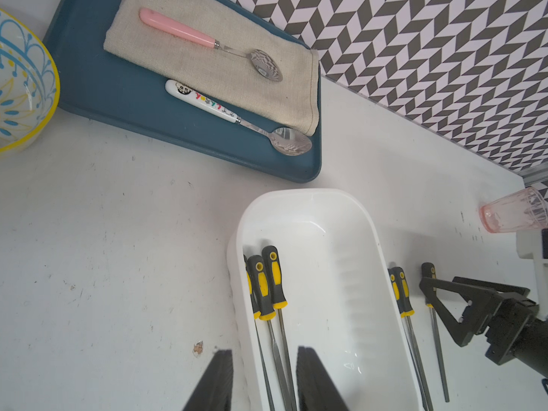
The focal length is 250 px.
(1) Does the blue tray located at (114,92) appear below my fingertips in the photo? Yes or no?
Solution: No
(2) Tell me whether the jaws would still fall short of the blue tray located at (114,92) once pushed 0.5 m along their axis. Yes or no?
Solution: No
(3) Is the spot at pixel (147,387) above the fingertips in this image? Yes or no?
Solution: No
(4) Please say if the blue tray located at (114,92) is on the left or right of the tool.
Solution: Left
